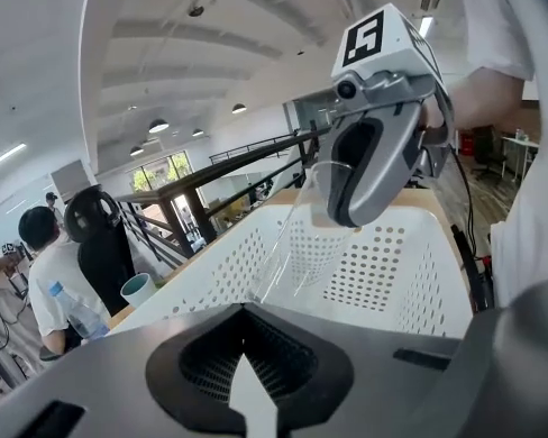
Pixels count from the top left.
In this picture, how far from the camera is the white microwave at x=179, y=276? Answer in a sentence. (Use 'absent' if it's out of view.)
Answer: absent
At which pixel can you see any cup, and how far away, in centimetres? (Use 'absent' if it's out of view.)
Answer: x=310, y=237, 14.4 cm
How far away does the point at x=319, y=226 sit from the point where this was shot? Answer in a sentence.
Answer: The distance between the lens and the point at x=319, y=226 is 13.8 cm.
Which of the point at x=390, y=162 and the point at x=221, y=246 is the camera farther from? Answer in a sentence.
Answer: Of the pair the point at x=390, y=162 and the point at x=221, y=246, the one farther out is the point at x=221, y=246.
